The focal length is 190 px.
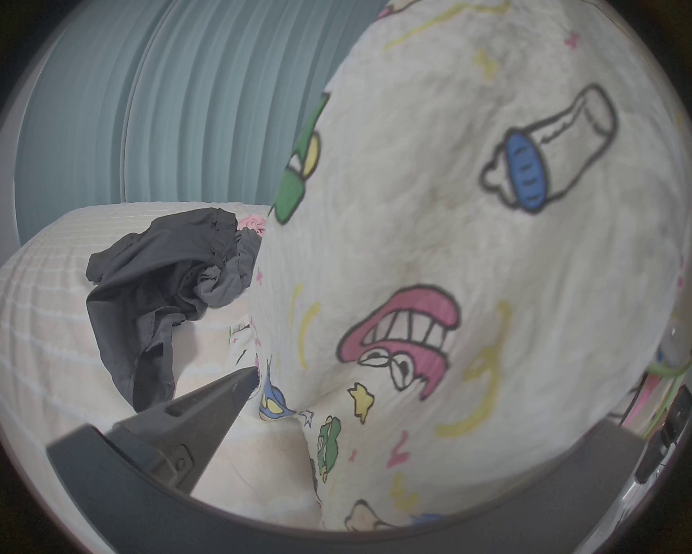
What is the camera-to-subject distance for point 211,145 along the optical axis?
88.6cm

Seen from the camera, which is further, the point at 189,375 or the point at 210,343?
the point at 210,343

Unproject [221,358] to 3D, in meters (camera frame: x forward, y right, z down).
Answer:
(0.196, -0.155, 0.104)

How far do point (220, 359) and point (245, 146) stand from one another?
135.9 cm

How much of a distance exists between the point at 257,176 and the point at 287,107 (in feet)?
1.728

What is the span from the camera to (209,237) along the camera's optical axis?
0.270 m

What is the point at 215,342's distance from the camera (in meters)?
0.213

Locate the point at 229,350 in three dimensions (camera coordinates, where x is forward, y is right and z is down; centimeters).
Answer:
(20.8, -15.1, 9.6)

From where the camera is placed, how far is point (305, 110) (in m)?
1.034

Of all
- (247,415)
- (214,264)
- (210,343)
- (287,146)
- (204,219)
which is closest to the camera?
(247,415)

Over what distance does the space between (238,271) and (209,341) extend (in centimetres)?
14.6

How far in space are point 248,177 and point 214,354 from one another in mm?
1308

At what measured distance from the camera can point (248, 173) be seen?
1100 mm

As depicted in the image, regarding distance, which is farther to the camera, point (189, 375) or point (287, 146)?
point (287, 146)

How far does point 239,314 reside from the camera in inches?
10.69

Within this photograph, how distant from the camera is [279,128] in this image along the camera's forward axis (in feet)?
3.384

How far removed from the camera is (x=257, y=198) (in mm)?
1225

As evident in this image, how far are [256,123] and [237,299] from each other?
1.289m

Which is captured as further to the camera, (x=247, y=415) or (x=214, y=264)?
(x=214, y=264)

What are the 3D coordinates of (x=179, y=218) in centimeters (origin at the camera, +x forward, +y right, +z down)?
(32.2, -37.2, -12.9)

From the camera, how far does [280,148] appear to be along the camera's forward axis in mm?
1113

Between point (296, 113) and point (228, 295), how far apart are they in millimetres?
1380

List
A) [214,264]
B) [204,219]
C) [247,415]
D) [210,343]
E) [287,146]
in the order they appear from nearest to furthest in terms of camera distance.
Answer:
[247,415]
[210,343]
[214,264]
[204,219]
[287,146]
